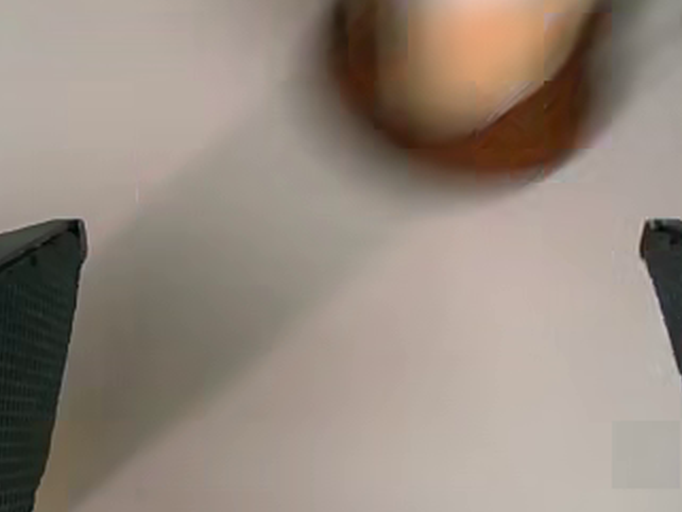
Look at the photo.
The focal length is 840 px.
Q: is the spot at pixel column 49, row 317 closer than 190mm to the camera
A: yes
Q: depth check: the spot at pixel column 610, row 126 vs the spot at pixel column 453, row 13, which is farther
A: spot at pixel column 610, row 126
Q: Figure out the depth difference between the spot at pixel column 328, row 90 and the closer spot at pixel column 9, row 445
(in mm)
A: 217
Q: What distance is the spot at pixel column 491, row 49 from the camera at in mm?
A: 222
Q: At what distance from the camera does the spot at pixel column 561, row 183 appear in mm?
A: 274
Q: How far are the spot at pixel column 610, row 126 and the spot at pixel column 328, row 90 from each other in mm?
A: 96
